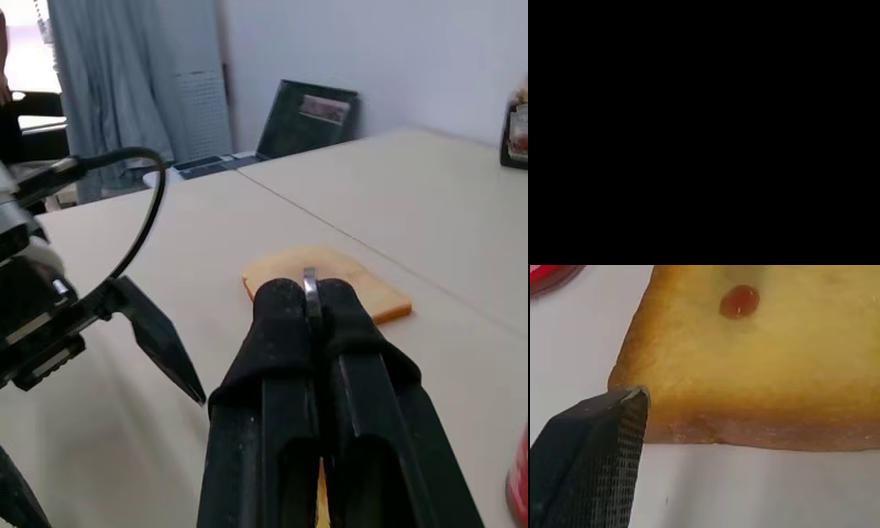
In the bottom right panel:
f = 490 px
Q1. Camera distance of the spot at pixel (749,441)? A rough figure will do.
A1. About 16 centimetres.

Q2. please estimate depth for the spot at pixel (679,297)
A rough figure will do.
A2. About 18 centimetres.

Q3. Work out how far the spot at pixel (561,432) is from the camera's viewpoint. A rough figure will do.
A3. About 8 centimetres.

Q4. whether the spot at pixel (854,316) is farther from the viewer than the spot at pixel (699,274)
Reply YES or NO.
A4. NO.

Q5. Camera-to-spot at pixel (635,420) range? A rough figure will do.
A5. About 10 centimetres.

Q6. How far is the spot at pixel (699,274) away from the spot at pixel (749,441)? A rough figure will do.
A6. About 7 centimetres.

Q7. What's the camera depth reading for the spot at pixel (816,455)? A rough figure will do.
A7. About 16 centimetres.

